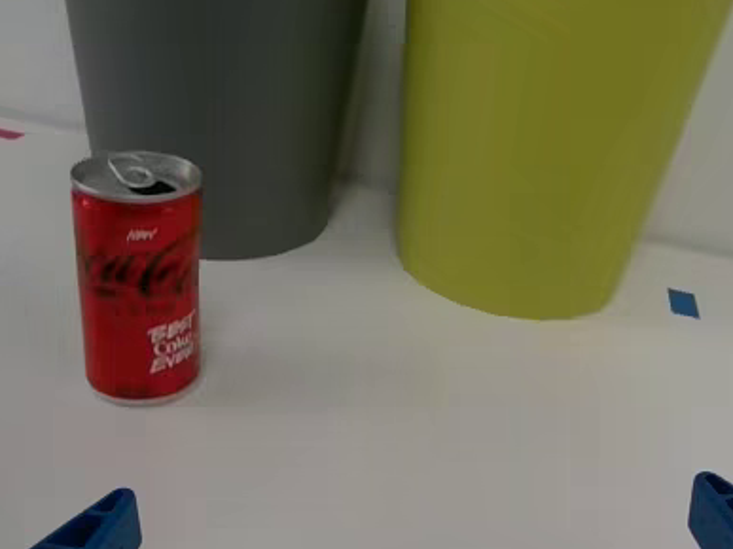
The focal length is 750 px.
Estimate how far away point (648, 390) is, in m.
0.411
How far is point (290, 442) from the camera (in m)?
0.334
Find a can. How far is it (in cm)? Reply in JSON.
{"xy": [137, 277], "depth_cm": 30.6}
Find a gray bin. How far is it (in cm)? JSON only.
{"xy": [211, 38], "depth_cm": 40.1}
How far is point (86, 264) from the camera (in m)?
0.305
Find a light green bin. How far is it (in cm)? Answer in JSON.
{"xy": [554, 116], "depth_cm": 39.7}
